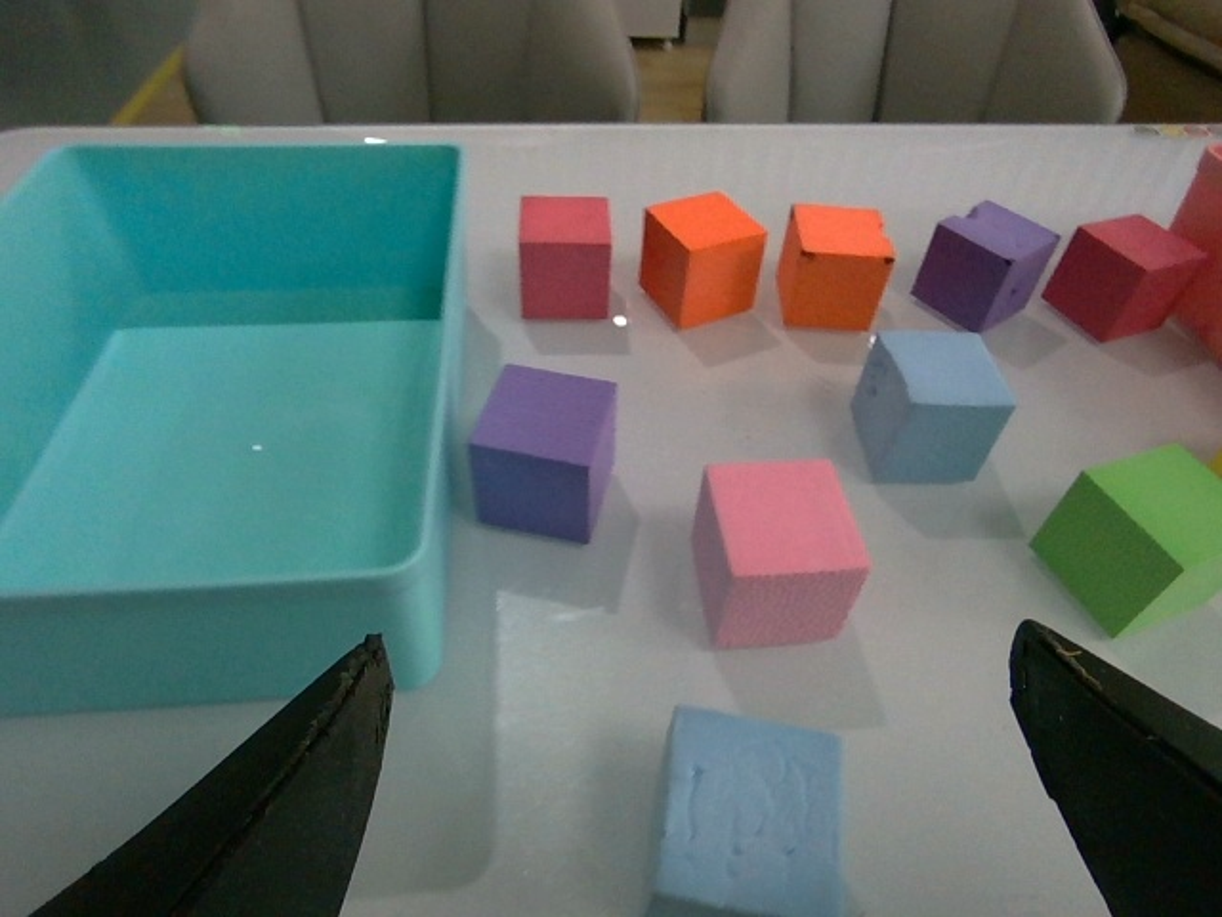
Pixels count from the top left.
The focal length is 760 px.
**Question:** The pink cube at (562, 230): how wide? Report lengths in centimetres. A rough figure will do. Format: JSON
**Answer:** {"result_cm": 6}

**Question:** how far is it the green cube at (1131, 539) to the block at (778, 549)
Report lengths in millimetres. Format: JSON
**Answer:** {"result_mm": 167}

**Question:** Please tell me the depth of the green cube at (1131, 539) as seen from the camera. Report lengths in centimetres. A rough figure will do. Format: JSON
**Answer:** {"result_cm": 34}

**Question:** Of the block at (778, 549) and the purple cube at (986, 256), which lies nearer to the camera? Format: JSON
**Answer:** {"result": "block"}

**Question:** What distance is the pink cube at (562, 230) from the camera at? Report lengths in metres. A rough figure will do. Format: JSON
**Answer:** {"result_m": 0.48}

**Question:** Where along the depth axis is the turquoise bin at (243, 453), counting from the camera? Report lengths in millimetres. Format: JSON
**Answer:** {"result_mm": 423}

